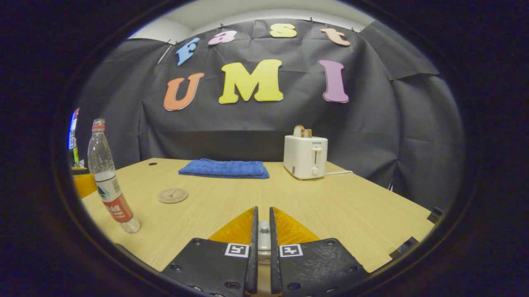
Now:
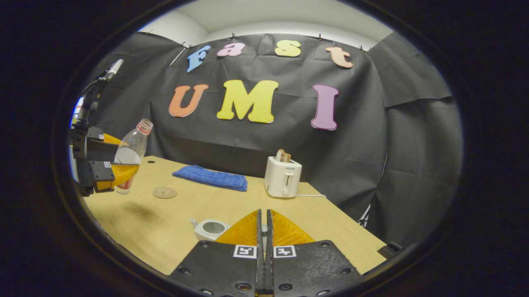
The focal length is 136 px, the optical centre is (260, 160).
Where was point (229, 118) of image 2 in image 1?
[234, 101]
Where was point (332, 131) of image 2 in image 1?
[345, 104]
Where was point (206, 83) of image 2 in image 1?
[201, 72]
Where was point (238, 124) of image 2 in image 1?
[244, 106]
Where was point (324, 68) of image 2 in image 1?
[323, 46]
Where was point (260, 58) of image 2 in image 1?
[256, 41]
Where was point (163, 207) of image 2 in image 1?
[175, 213]
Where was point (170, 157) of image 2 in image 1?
[172, 155]
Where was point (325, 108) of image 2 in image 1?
[334, 81]
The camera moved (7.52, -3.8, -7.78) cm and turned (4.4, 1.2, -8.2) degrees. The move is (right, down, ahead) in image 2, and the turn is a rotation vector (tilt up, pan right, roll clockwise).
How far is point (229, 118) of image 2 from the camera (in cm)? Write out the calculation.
Same point in image 1: (234, 101)
Lens distortion: too large to triangulate
Depth ≈ 74.7 cm
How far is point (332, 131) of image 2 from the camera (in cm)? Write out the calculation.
Same point in image 1: (345, 104)
Lens distortion: too large to triangulate
Depth ≈ 66.6 cm
